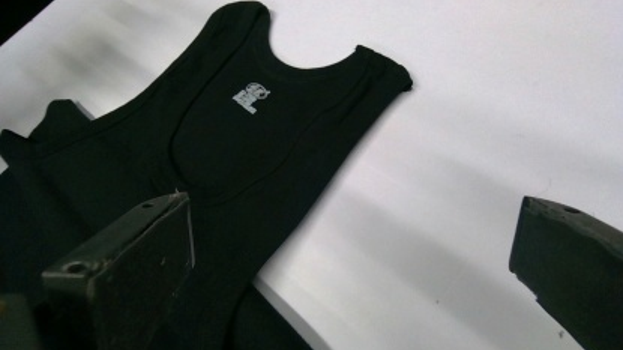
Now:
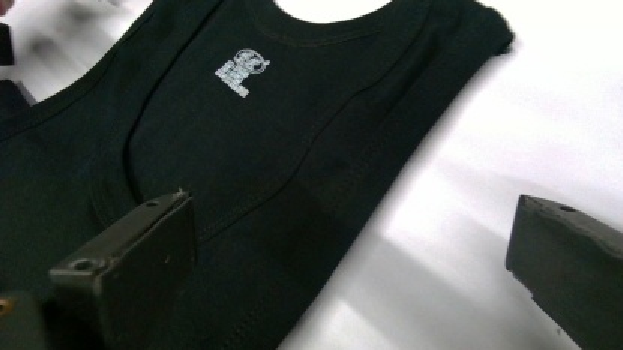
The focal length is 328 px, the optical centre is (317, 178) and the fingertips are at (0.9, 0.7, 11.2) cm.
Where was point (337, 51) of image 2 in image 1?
[313, 87]
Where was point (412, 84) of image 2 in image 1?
[356, 107]
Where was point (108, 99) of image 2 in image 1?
[154, 115]
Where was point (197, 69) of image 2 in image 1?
[220, 95]
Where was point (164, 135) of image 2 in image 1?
[197, 138]
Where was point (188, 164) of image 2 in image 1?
[214, 156]
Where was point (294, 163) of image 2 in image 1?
[285, 153]
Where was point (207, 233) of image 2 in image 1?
[230, 195]
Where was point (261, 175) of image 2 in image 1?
[265, 160]
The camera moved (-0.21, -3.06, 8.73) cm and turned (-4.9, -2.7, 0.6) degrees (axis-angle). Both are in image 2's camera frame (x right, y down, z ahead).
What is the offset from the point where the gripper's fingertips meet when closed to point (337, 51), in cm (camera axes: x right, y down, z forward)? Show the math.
In image 1: (313, 87)
Lens distortion: small, but the point shifts too little to triangulate reliably
Depth by eye ≈ 15.1 cm
Right of the camera = (x - centre x) * depth / focal length = (337 - 317) * 15.1 / 328 = 0.9 cm
Down from the camera = (y - centre y) * depth / focal length = (51 - 178) * 15.1 / 328 = -5.8 cm
Offset = (right, down, depth) - fingertips = (0.9, -5.8, 15.1) - (0.9, 0.7, 11.2) = (0.0, -6.5, 3.9) cm
Between the fingers? no
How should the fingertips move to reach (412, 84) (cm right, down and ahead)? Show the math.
In image 1: (356, 107)
Lens distortion: small
Corrected for the turn = (356, 107) rotated by (4.9, 2.7, -0.6) degrees = (372, 76)
Shift in x = 372 - 412 = -40 px
Pixels from centre = 372 - 317 = 55 px
Depth = (focal length * move right - pixels from centre * move ahead) / shift = (328 * (-0.21) - 55 * 8.73) / (-40) = (-68.88 - 480.15) / (-40) = -549.03 / (-40) = 13.7 cm
Right of the camera = (x - centre x) * depth / focal length = (412 - 317) * 13.7 / 328 = 4.0 cm
Down from the camera = (y - centre y) * depth / focal length = (84 - 178) * 13.7 / 328 = -3.9 cm
Offset = (right, down, depth) - fingertips = (4.0, -3.9, 13.7) - (0.9, 0.7, 11.2) = (3.1, -4.6, 2.5) cm
Between the fingers? no
